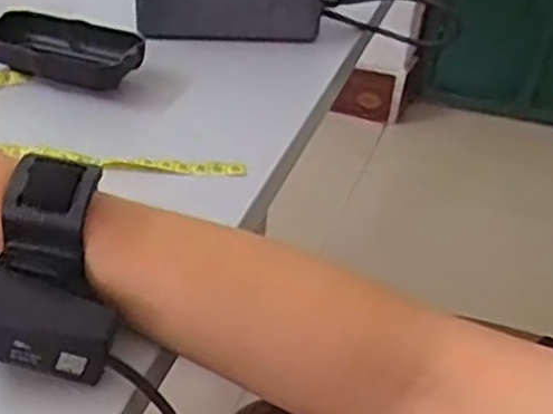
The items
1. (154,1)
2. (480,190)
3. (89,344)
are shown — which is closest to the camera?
(89,344)

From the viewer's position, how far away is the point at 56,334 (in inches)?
11.64

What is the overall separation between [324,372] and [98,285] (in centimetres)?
9.8

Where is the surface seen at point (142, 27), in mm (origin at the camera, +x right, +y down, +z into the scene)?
(-94, -126, 549)

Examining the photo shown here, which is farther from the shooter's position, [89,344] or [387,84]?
[387,84]

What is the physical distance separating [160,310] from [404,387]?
101 millimetres

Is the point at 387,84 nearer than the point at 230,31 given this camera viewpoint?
No

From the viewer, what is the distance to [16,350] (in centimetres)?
29.7

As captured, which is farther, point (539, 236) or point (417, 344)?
point (539, 236)

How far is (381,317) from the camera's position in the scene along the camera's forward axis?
1.053 ft

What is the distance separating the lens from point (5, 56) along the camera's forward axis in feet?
1.612

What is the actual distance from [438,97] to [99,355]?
127.3 centimetres

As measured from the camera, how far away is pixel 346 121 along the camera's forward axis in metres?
1.493

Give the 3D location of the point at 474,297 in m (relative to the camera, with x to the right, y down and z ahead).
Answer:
(0.341, 0.161, 1.469)

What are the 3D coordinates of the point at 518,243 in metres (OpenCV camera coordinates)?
(0.388, 0.062, 1.378)

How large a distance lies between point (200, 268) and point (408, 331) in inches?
3.35

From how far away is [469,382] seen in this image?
0.309 metres

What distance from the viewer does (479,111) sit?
5.031ft

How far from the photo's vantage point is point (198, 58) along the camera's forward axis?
532 millimetres

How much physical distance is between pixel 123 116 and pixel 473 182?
904 mm

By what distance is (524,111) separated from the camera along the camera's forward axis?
1.449 metres

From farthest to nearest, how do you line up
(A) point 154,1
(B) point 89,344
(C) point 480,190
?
(C) point 480,190, (A) point 154,1, (B) point 89,344

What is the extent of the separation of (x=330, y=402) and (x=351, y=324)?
3.5cm
